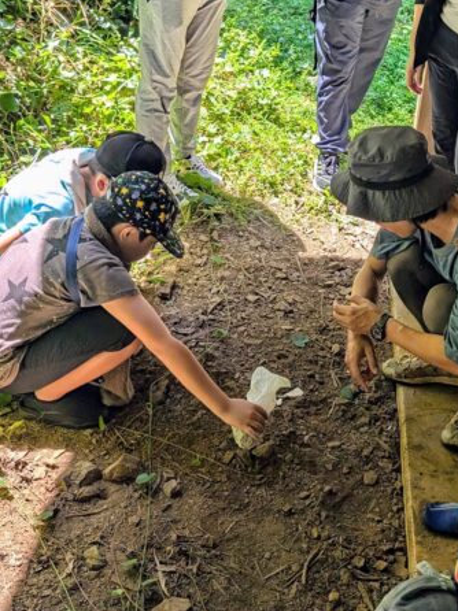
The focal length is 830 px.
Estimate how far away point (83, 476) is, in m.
2.96
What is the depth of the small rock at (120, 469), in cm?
297.5
